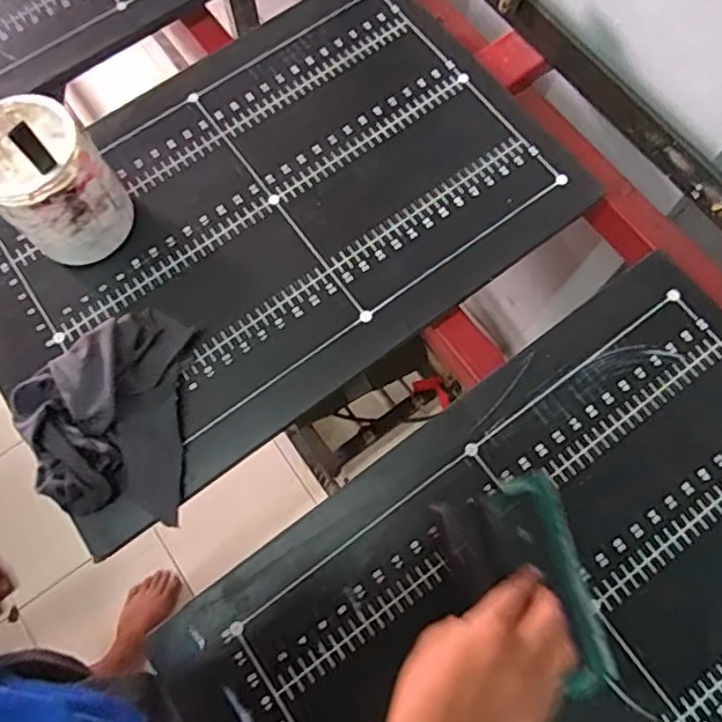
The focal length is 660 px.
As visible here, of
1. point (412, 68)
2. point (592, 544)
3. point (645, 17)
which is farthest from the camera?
point (412, 68)

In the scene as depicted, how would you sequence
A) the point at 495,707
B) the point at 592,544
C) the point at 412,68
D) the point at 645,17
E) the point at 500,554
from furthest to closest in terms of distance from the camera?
1. the point at 412,68
2. the point at 645,17
3. the point at 592,544
4. the point at 500,554
5. the point at 495,707

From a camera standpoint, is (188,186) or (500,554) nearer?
(500,554)

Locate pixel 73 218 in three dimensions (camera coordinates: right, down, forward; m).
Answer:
(-0.256, -0.129, 0.579)

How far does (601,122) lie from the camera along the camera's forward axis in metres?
0.844

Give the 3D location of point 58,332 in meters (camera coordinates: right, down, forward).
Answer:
(-0.297, -0.030, 0.644)

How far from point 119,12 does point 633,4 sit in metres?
0.582

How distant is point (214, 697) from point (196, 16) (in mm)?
766

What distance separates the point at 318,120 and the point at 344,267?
18.0 cm

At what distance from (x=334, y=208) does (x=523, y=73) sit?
278mm

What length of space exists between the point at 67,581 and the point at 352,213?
1180 mm

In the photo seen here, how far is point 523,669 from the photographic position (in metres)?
0.453

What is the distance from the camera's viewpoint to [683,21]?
0.617m

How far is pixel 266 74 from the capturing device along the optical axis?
729 millimetres

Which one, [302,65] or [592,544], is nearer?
[592,544]

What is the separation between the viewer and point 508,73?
74.0 cm

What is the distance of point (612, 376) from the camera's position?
62.1 cm

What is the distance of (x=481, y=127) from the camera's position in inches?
27.35

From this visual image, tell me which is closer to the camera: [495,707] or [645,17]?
[495,707]

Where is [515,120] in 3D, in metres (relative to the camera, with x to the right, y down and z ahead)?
(0.168, -0.263, 0.703)

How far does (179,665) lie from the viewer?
55.5cm

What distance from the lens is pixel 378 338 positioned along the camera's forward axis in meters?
0.633

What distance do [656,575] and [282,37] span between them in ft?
2.213
